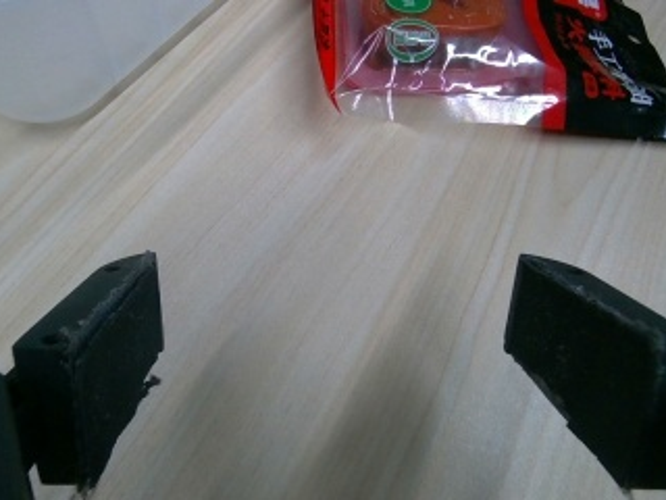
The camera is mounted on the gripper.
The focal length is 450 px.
If you measured straight from pixel (x=207, y=96) to the red-black packet at (x=521, y=63) with a ruler, what would you get? -> 11.6 cm
Depth to pixel (x=207, y=96), please. -> 16.6 cm
between the red-black packet at (x=521, y=63) and pixel (x=38, y=373) which is further from camera -> The red-black packet at (x=521, y=63)
Need depth of pixel (x=417, y=311) from the camera. -> 13.4 cm
Depth to pixel (x=390, y=217), please. -> 14.9 cm
Report the depth value at pixel (x=642, y=251). -> 15.4 cm
At what distance from the camera does pixel (x=642, y=246) appear? -> 15.5 cm
